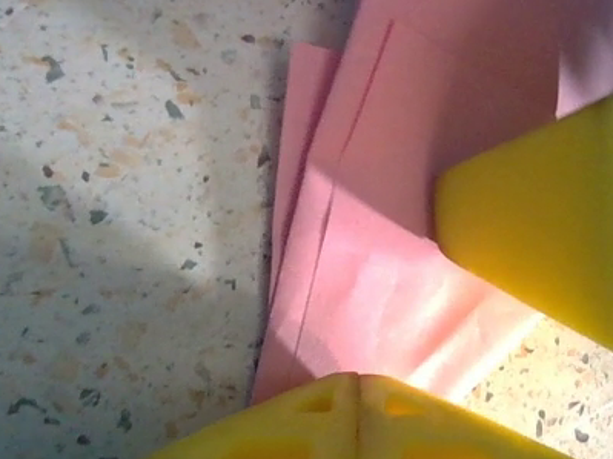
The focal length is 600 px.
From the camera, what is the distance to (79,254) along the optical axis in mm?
84

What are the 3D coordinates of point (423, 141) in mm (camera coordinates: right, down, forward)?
(21, -16, 107)

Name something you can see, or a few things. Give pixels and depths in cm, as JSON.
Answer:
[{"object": "pink paper", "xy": [503, 8], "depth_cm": 11.8}]

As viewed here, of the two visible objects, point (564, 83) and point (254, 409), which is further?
point (564, 83)

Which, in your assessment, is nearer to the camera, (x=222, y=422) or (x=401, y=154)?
(x=222, y=422)

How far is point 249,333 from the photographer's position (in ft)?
0.305

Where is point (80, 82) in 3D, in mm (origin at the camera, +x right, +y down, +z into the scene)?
(-32, -21, 85)

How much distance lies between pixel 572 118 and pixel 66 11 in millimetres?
72

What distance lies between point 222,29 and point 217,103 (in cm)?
1.2

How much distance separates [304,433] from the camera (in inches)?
2.93

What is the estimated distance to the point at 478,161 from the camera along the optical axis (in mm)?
94

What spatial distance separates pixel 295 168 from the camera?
0.097 m

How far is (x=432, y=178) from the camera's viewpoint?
0.107 m

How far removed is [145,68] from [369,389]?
57mm

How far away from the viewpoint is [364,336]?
10.1 cm

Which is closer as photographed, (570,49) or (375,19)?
(375,19)

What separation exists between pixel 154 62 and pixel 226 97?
1.2 centimetres

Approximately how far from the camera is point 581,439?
0.389 ft
